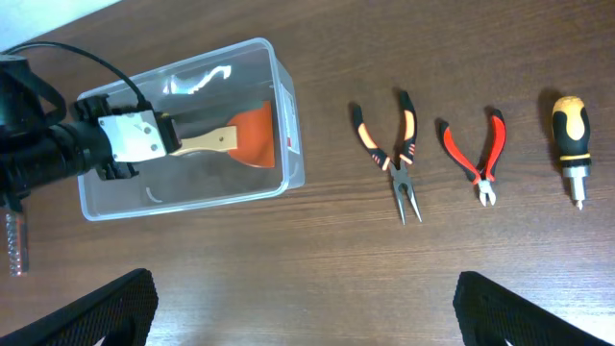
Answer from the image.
What's the fingertip-to-target distance if the target is the red-and-black handle at pixel column 381, row 158 (centimeters)? about 31.9 centimetres
How far are you from the screwdriver at pixel column 571, row 121? Measure from the fingertips. Measure in centimeters. about 36.9 centimetres
Quick sanity check: is the pliers at pixel column 402, row 182 closer than 50 centimetres to the end effector tips? yes
Forward distance along the tool axis, fingertips to the container at pixel column 209, row 86 (centimeters)? about 40.1 centimetres
